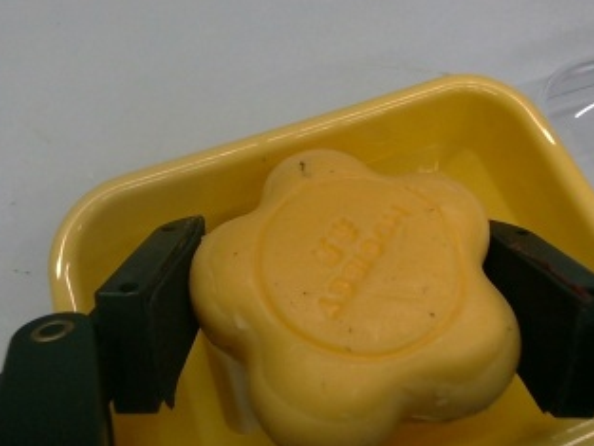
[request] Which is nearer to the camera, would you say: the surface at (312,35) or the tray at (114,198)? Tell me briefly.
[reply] the tray at (114,198)
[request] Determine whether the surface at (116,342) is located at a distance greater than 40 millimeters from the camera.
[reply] Yes
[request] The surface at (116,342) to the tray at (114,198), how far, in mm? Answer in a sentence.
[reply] They're about 43 millimeters apart.
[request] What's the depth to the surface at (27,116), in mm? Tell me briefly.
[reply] 149 millimeters from the camera.
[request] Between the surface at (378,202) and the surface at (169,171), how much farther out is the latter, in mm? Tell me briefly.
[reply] 25 millimeters.
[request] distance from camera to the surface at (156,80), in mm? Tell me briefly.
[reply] About 155 millimeters from the camera.
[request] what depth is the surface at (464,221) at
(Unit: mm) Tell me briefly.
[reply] Around 77 millimeters.
